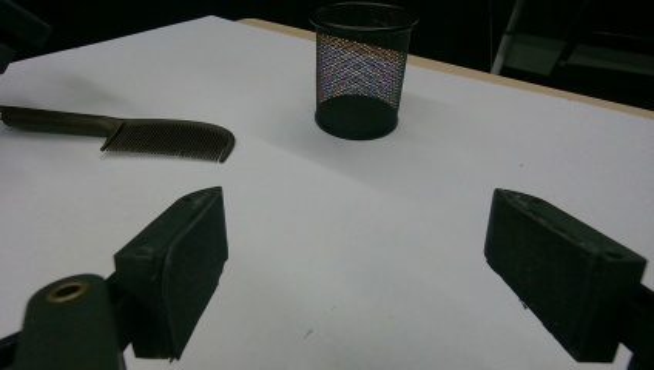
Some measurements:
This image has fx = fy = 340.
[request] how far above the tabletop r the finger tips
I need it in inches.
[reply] 3.7
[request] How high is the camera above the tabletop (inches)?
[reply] 6.8
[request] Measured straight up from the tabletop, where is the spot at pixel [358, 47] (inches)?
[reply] 3.4
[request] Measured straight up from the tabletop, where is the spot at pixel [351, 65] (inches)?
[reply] 2.8
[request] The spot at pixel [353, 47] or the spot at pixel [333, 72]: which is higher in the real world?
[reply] spot at pixel [353, 47]
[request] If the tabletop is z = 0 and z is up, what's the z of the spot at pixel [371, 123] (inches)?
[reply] 0.7
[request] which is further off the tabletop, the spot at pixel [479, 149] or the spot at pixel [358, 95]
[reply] spot at pixel [358, 95]
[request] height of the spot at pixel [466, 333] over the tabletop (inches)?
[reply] 0.0
